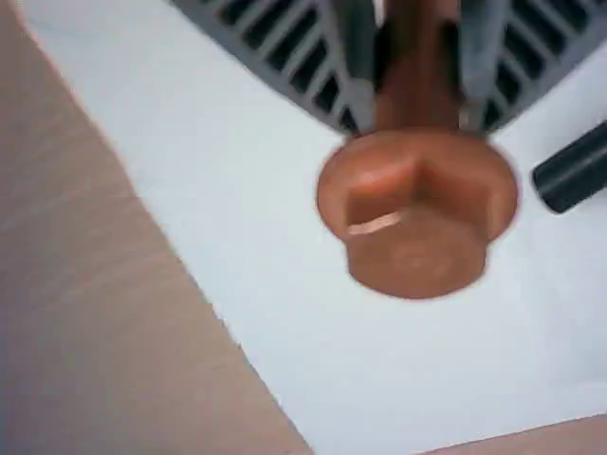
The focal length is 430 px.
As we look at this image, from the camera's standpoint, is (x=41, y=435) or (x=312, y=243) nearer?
(x=41, y=435)

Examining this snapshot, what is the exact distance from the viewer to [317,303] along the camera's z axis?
0.908 feet

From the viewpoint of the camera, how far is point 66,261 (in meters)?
0.246

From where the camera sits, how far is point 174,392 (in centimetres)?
23.6

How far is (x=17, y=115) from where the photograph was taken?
26.0 cm

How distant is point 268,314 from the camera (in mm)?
265

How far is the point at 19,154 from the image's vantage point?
0.843ft

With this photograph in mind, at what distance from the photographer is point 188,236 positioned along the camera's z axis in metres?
0.272

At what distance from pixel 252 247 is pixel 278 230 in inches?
0.81

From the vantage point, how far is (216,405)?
241 mm

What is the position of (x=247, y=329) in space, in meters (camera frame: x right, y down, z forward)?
(-0.028, 0.064, 0.257)

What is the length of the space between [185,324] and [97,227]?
7.8 centimetres

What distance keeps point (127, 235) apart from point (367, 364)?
0.169 metres

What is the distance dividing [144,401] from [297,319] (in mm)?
97

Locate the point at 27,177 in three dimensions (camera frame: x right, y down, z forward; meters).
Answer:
(-0.156, -0.026, 0.255)

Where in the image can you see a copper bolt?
(417, 213)
